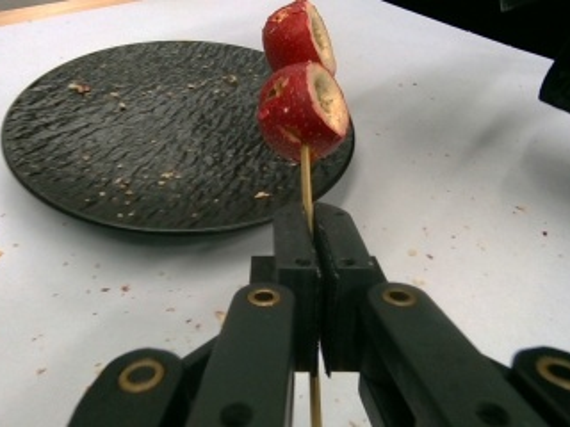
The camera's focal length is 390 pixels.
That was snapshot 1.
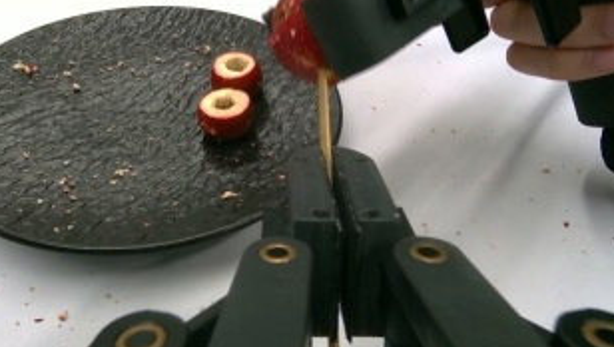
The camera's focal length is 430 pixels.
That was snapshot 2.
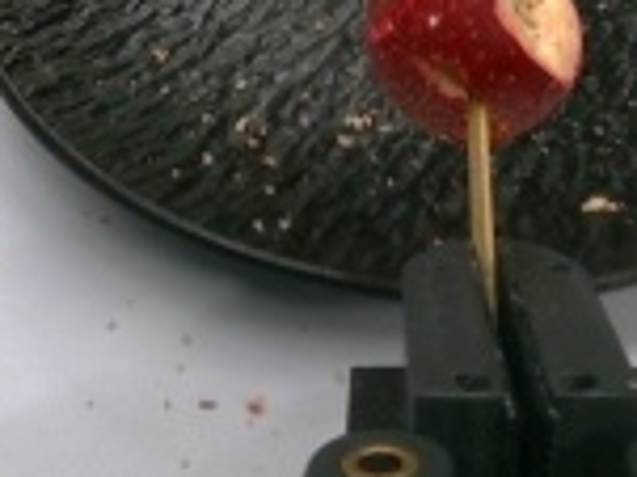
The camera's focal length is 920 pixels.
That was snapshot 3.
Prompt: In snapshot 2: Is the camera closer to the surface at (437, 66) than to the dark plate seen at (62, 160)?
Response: No.

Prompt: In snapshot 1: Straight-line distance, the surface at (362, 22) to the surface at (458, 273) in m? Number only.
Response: 0.357

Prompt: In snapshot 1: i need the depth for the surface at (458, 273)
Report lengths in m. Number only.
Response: 0.207

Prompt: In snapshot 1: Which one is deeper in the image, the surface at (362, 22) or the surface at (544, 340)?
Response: surface at (362, 22)

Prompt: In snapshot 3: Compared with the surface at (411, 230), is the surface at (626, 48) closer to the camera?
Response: No.

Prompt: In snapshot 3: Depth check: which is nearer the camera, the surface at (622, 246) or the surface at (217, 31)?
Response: surface at (622, 246)

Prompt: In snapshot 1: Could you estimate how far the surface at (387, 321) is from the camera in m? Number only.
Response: 0.065

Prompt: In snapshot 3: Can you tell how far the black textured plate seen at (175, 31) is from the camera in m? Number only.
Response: 0.218

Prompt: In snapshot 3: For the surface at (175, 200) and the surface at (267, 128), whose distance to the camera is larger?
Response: surface at (267, 128)

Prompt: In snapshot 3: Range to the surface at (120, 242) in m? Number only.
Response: 0.192

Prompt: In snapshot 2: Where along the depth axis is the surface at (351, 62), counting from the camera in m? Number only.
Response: 0.116

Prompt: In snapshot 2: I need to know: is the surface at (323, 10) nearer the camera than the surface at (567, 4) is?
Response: Yes.

